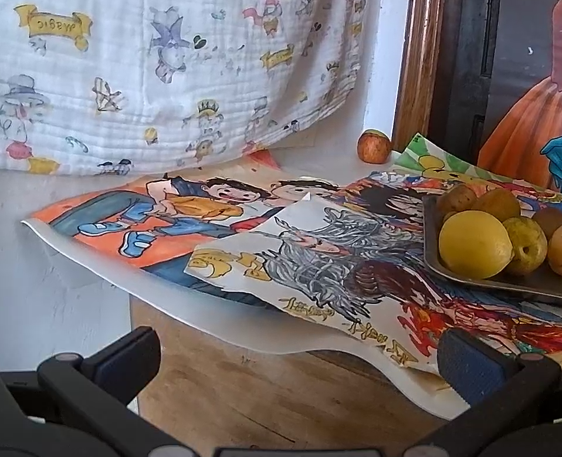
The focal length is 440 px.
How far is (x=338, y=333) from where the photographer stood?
0.21 meters

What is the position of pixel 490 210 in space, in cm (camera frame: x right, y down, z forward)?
(22.3, -1.9, 42.6)

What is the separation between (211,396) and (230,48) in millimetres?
373

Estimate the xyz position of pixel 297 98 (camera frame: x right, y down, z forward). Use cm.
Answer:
(2.3, -18.9, 61.6)

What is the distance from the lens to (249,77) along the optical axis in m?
0.49

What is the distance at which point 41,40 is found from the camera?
273 millimetres

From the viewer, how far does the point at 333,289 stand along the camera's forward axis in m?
0.26

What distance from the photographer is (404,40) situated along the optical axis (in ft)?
2.68

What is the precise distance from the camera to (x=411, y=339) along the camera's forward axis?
0.22 meters

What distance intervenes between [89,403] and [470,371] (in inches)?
3.83

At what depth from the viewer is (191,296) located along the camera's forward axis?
0.25 m

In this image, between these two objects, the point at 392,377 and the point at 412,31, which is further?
the point at 412,31

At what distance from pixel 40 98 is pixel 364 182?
45.0cm

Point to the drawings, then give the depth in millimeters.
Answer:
[237, 251], 301 millimeters

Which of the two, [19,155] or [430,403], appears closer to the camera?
[430,403]

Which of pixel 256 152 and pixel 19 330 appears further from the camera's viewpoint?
pixel 256 152

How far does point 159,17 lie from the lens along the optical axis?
0.36m

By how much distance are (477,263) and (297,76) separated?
1.342 ft
